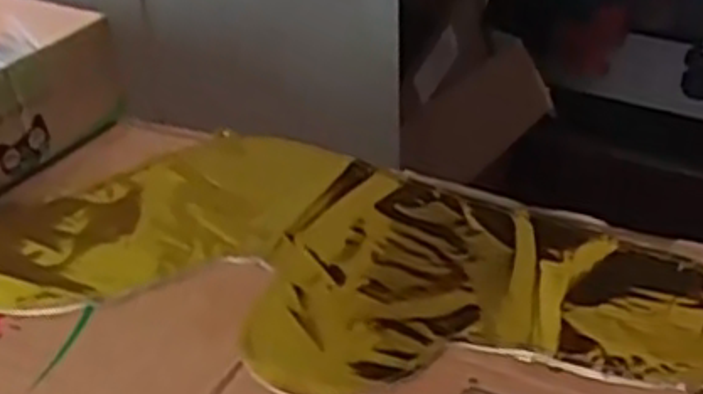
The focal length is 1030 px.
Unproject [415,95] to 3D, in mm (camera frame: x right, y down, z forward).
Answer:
(116, -181, 1866)

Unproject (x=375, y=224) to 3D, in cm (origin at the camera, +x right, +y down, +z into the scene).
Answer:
(1.4, 1.6, 58.5)

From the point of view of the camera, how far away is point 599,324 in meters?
0.512

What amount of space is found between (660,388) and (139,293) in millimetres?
268

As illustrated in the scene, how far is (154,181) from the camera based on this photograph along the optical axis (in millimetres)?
647

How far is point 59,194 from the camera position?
648 mm

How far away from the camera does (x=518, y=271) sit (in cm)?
54.5

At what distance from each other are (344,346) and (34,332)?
156mm

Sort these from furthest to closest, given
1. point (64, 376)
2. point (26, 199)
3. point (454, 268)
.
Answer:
point (26, 199) → point (454, 268) → point (64, 376)

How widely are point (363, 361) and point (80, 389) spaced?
131 mm

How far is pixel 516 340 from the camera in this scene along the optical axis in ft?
1.653

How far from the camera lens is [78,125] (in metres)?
0.701

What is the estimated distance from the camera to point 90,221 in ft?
2.054

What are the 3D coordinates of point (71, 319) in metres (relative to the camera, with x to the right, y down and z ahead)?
(-0.141, 0.063, 0.536)

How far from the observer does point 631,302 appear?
52.8 cm

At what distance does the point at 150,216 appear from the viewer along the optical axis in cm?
61.1

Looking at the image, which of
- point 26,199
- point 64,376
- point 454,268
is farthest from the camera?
point 26,199

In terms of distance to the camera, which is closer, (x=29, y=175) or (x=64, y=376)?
(x=64, y=376)

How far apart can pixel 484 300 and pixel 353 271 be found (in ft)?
0.236

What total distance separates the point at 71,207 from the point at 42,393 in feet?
0.566

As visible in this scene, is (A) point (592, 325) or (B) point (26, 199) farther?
(B) point (26, 199)

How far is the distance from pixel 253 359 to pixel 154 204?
0.539 feet
